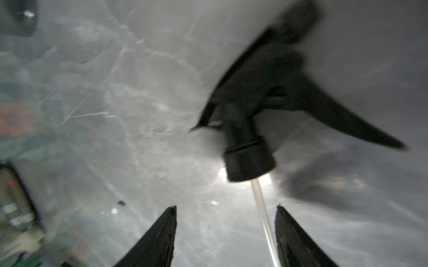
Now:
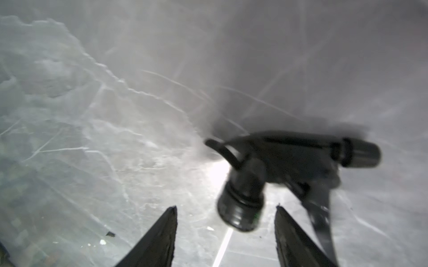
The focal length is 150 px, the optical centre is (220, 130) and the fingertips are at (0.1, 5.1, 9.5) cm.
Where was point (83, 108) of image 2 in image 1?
[106, 73]
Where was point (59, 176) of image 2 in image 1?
[83, 142]
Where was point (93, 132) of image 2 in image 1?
[113, 97]
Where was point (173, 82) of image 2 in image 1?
[186, 39]
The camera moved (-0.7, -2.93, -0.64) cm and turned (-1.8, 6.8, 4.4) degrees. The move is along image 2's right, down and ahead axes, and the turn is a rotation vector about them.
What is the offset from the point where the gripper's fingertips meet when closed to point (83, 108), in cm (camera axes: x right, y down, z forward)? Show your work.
Match in image 1: (106, 73)
Lens distortion: small
With the camera's turn undone = (106, 73) rotated by (1.8, -6.8, -4.4) degrees = (68, 72)
Shift in y = 72 - 108 = -36 px
Pixels from centre = 72 - 130 = -58 px
Depth = (focal length * move down - pixels from centre * move ahead) / shift = (150 * (-2.93) - (-58) * (-0.64)) / (-36) = (-439.5 - 37.12) / (-36) = -476.62 / (-36) = 13.2 cm
Right of the camera ≈ -12.2 cm
Down from the camera ≈ -1.8 cm
From the fingertips = (right, down, depth) - fingertips = (-12.2, -1.8, 13.2) - (0.1, 5.1, 9.5) = (-12.3, -6.9, 3.7) cm
Between the fingers? no
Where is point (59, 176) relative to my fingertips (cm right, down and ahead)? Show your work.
Match in image 1: (83, 142)
Lens distortion: small, but non-square pixels can throw off triangulation
Depth ≈ 18.6 cm
Right of the camera ≈ -20.1 cm
Down from the camera ≈ 5.4 cm
From the fingertips = (right, down, depth) - fingertips = (-20.1, 5.4, 18.6) - (0.1, 5.1, 9.5) = (-20.2, 0.3, 9.1) cm
Between the fingers? no
